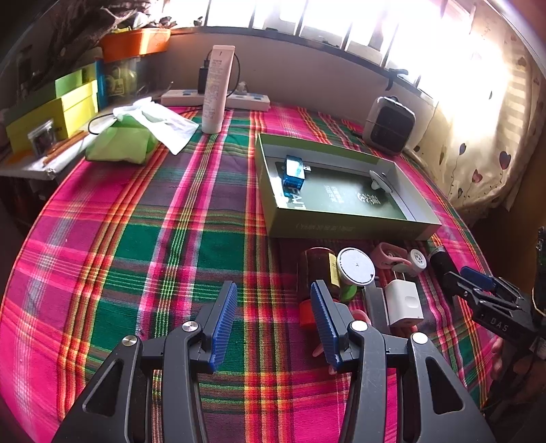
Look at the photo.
The range from the camera to the surface at (238, 260) is 6.6 inches.
The distance from the camera to the surface at (372, 202) comes out to 10.5 inches.
In camera coordinates, the surface at (425, 291) has a depth of 7.3 inches.
Out of the surface at (410, 243) and the surface at (278, 149), closest to the camera is the surface at (410, 243).
Checking the surface at (279, 397) against the surface at (309, 72), the one with less depth is the surface at (279, 397).
As the crow flies, the surface at (278, 149) to the surface at (279, 397) is 10.9 inches.
distance from the surface at (410, 243) to the surface at (238, 260) is roughly 8.5 inches
